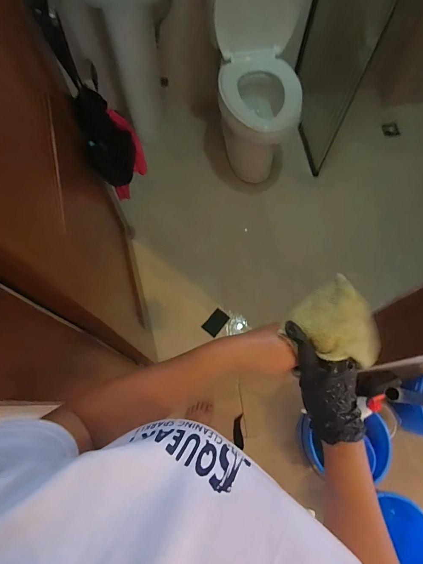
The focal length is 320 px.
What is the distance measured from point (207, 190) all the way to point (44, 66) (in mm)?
1002

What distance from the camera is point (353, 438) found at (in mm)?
341

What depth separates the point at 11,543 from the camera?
0.450 ft

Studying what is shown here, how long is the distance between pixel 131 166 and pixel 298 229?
3.048 ft

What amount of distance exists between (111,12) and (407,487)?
1958 millimetres

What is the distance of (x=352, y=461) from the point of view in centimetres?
34.2

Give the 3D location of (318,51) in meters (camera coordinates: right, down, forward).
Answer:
(0.501, -1.085, 1.487)

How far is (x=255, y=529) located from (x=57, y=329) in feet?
1.307

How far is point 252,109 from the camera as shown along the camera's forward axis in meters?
1.379

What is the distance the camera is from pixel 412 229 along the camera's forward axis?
1.382m

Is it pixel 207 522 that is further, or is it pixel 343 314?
pixel 343 314

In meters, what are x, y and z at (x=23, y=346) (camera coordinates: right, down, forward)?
(-0.259, 0.088, 0.445)

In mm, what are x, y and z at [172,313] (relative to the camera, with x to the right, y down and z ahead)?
(-183, 149, 1536)

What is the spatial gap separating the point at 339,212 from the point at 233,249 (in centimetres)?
54.4

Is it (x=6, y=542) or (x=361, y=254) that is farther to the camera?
(x=361, y=254)

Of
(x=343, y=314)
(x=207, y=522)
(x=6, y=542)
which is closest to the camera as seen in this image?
(x=6, y=542)

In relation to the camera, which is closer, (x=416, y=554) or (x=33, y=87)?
(x=33, y=87)

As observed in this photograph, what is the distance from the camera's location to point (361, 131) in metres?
1.760

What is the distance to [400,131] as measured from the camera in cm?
166.5

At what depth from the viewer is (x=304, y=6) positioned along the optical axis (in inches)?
51.66

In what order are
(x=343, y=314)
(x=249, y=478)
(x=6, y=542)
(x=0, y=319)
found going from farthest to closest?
(x=0, y=319)
(x=343, y=314)
(x=249, y=478)
(x=6, y=542)

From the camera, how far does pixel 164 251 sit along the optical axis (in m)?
1.557

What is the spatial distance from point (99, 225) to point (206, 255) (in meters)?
0.688
